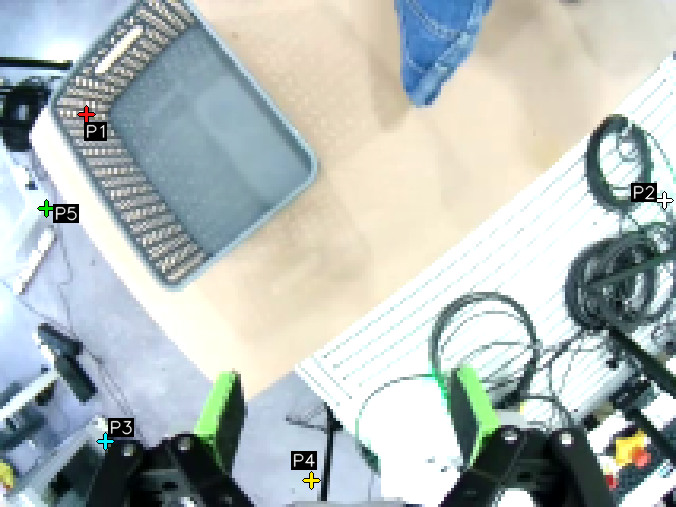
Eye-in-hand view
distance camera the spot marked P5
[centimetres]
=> 145 centimetres.
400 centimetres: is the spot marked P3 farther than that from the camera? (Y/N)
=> N.
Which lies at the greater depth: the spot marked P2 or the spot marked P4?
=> The spot marked P4.
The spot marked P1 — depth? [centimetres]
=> 42 centimetres.
